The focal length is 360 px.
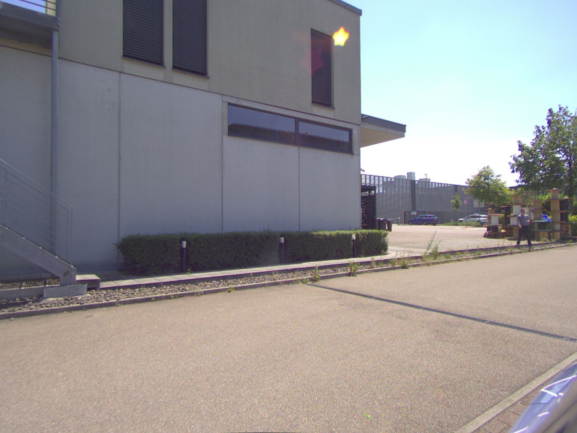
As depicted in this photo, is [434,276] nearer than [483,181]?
Yes

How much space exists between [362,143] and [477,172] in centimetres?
3222

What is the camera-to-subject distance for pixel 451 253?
41.9 feet

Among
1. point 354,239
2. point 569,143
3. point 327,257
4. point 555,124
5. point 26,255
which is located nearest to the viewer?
point 26,255

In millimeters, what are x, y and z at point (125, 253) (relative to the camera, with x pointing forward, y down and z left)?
(8164, 839, 3818)

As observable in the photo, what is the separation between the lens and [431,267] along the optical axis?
35.6 ft

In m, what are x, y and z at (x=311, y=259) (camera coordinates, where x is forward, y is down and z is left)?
(10.66, 1.24, -0.67)

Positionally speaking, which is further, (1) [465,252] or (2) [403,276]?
(1) [465,252]

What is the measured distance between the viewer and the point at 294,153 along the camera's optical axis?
475 inches

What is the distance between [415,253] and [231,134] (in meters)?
7.38

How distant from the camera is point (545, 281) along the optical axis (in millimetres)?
8223

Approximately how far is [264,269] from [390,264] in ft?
14.0

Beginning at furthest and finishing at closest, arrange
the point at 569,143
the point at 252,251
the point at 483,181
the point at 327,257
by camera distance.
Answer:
the point at 483,181 → the point at 569,143 → the point at 327,257 → the point at 252,251

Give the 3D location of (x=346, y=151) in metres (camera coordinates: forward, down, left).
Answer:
(13.45, -2.35, -2.15)

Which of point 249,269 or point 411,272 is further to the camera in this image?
point 411,272

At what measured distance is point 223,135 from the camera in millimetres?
10430

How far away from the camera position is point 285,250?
410 inches

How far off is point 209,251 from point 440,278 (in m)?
5.59

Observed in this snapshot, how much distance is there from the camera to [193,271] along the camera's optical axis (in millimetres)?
8352

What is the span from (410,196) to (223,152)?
70.3 m

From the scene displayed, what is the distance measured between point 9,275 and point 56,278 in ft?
5.13

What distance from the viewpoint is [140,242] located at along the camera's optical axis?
307 inches

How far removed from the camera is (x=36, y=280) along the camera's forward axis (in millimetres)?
6319
